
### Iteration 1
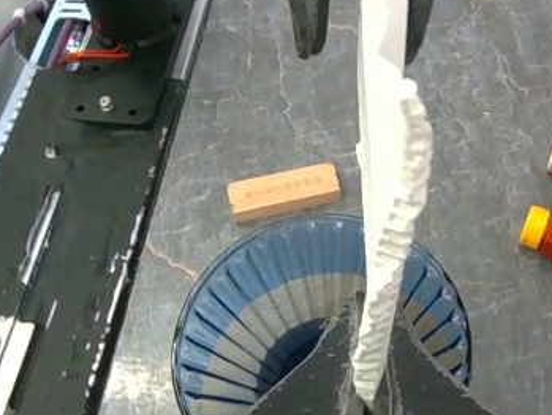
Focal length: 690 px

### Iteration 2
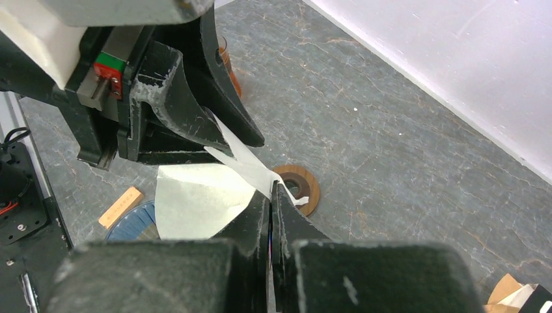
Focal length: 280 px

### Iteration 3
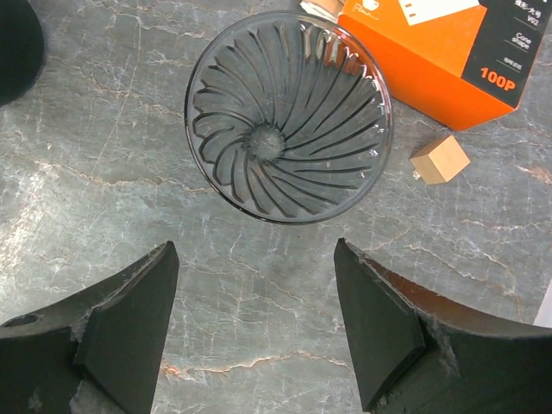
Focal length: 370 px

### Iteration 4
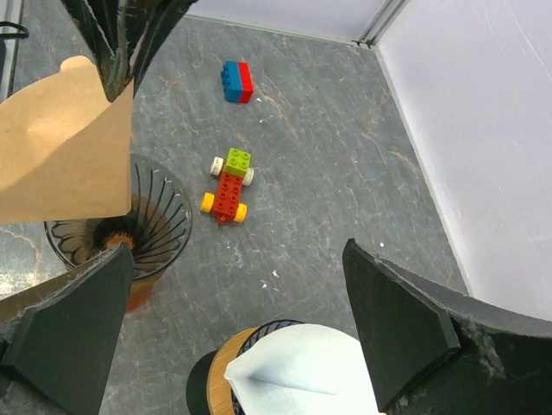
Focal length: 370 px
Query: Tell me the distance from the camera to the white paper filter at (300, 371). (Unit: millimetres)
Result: about 291 mm
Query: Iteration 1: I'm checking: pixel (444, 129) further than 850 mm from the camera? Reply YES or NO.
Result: NO
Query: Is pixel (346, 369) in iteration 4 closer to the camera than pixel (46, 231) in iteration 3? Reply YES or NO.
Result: NO
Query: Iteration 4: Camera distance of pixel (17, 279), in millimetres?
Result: about 395 mm
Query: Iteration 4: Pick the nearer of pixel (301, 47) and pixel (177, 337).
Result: pixel (177, 337)
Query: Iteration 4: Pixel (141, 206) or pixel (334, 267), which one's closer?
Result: pixel (141, 206)
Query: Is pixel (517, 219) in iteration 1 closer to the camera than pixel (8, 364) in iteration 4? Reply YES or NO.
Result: NO
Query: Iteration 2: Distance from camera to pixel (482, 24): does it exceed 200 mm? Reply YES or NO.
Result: YES
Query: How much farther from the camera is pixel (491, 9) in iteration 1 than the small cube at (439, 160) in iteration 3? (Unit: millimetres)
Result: 283 mm
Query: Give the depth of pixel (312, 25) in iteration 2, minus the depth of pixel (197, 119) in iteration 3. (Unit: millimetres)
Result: 515 mm
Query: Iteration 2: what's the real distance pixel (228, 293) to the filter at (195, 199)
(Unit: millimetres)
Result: about 141 mm
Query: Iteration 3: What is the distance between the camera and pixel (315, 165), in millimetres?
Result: about 228 mm
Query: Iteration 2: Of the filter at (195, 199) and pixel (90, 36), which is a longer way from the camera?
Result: the filter at (195, 199)
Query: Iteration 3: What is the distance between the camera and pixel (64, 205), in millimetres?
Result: about 242 mm
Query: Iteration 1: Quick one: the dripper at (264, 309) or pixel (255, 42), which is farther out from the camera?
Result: pixel (255, 42)
